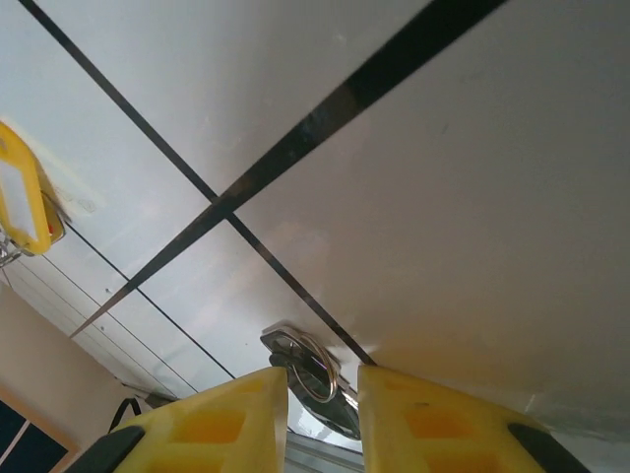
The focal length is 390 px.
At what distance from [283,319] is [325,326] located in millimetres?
15

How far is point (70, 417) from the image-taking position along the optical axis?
1.899 ft

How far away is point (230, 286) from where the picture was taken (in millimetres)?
102

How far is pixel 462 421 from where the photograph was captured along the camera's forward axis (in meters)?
0.07

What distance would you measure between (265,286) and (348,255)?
32 millimetres

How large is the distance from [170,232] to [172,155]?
0.03 metres

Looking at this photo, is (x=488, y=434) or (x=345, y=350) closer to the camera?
(x=488, y=434)

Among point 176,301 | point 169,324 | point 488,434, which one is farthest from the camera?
point 169,324

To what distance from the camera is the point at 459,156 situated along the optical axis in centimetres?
4.2

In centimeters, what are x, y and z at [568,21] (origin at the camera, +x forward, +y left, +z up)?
(3.0, -1.9, 1.7)

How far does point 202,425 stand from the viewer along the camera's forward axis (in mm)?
71

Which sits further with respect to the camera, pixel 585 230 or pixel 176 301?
pixel 176 301

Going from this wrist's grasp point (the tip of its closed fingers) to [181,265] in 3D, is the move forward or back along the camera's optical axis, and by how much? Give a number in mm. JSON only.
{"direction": "forward", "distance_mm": 18}

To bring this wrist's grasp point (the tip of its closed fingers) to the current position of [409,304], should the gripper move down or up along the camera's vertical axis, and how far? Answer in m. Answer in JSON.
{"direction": "up", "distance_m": 0.024}

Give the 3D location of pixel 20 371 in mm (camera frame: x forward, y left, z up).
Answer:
(555, 424, -189)

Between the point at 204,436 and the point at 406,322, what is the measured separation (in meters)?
0.04

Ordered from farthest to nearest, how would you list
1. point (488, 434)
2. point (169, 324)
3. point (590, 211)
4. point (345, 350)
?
point (169, 324) > point (345, 350) > point (488, 434) > point (590, 211)

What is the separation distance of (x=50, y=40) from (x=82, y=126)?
0.066 ft

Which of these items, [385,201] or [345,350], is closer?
[385,201]

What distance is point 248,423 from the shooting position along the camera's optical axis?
0.07 meters

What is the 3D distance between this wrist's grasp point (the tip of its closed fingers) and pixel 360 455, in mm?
69

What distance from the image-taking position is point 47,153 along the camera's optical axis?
110mm

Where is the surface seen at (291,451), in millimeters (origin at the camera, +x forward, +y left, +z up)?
(189, 11, -103)

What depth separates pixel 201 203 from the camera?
0.08 m

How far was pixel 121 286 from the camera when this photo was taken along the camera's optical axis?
169 mm

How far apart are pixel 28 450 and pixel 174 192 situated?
0.67 m

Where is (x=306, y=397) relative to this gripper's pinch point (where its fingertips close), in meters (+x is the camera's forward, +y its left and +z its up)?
(0.018, 0.004, -0.010)
